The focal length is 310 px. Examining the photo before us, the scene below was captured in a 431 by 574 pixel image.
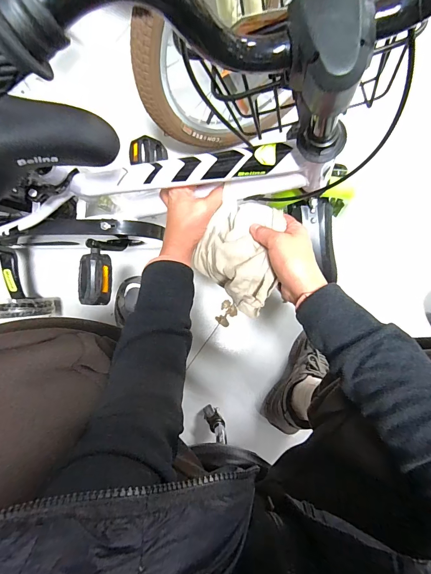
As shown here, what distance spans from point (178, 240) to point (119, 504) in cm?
28.4

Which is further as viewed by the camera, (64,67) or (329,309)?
(64,67)

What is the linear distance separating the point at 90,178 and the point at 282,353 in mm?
539

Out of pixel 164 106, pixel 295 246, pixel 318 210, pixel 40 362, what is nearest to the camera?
pixel 40 362

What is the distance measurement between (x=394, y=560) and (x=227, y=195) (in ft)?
1.207

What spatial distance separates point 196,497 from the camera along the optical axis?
17.7cm

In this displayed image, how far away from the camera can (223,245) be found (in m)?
0.410

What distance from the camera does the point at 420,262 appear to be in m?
0.873

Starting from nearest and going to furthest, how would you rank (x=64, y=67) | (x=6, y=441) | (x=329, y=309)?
(x=6, y=441) → (x=329, y=309) → (x=64, y=67)

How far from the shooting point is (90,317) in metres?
0.733

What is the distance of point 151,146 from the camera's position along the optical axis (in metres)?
0.614

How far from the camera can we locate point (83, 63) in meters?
0.730

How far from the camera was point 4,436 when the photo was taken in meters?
0.233

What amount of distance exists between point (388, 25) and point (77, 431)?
37.6 cm

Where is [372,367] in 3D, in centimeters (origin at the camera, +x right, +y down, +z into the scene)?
(14.6, 7.5, 29.0)

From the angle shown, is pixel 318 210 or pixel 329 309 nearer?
pixel 329 309

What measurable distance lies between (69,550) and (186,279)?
282 millimetres

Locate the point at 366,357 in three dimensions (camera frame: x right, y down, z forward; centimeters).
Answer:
(14.3, 6.7, 29.7)

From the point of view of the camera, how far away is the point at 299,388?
2.043 feet

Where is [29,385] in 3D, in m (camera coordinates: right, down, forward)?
(-0.151, 0.080, 0.253)

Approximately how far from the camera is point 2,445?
0.233m

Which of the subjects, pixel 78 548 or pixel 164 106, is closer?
pixel 78 548

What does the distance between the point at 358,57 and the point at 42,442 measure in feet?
1.148
